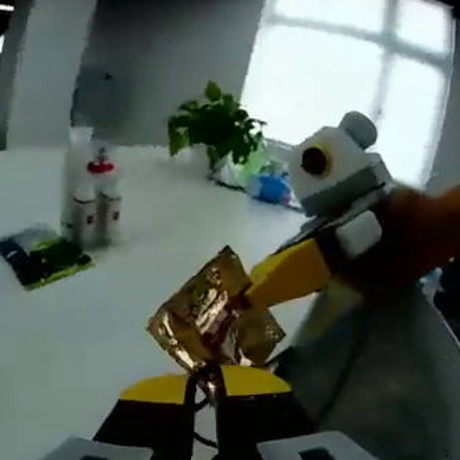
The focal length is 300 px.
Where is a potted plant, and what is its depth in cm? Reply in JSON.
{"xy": [215, 123], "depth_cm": 105.7}
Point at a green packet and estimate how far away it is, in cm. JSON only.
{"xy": [41, 258], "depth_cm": 38.1}
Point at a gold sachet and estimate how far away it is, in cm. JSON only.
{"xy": [205, 325], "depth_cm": 12.7}
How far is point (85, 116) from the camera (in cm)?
325.4
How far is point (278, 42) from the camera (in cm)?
211.7
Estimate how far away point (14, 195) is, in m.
0.573
